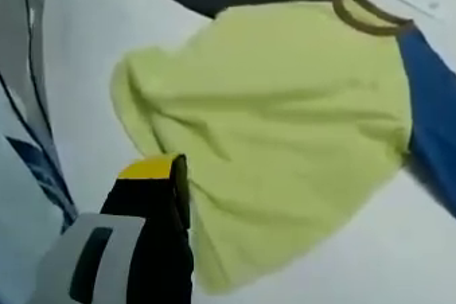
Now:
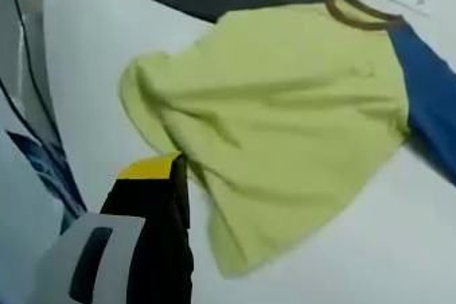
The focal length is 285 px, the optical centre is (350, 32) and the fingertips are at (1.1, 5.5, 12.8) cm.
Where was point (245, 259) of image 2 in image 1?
[227, 279]
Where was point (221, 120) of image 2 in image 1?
[211, 129]
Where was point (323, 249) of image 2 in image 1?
[310, 270]
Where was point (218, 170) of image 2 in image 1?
[204, 184]
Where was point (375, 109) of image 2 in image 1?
[376, 126]
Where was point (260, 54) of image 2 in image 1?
[258, 57]
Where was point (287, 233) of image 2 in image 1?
[272, 254]
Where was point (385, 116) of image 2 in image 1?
[385, 134]
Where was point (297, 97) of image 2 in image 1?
[294, 109]
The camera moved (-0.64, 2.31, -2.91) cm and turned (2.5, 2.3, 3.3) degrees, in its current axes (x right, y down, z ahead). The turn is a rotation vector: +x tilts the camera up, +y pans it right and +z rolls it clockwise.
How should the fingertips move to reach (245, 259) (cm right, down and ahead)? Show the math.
In image 1: (227, 279)
Lens distortion: too large to triangulate
Depth ≈ 16.6 cm
Right of the camera ≈ -8.6 cm
Down from the camera ≈ 18.6 cm
Offset = (right, down, depth) - fingertips = (-8.6, 18.6, 16.6) - (1.1, 5.5, 12.8) = (-9.7, 13.1, 3.8) cm
Would closing now pinch that exact spot? no
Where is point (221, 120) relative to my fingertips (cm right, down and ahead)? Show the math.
In image 1: (211, 129)
Lens distortion: too large to triangulate
Depth ≈ 26.3 cm
Right of the camera ≈ -13.3 cm
Down from the camera ≈ 9.1 cm
Offset = (right, down, depth) - fingertips = (-13.3, 9.1, 26.3) - (1.1, 5.5, 12.8) = (-14.4, 3.6, 13.5) cm
Would closing now pinch that exact spot? no
